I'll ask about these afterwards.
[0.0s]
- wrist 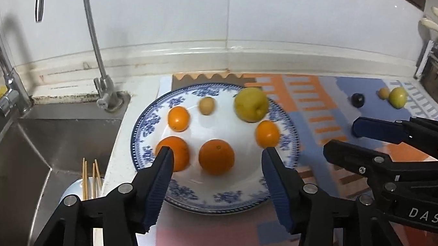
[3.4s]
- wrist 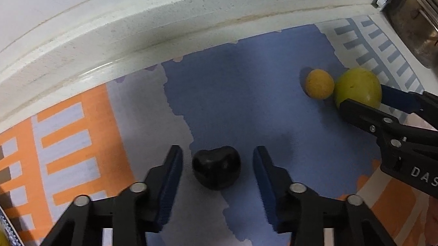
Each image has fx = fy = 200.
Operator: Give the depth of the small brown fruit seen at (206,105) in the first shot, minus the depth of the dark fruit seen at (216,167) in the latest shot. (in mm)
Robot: 176
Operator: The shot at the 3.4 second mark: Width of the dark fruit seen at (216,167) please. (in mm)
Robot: 29
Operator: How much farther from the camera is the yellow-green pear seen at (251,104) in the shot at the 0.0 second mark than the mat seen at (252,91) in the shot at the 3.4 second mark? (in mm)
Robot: 99
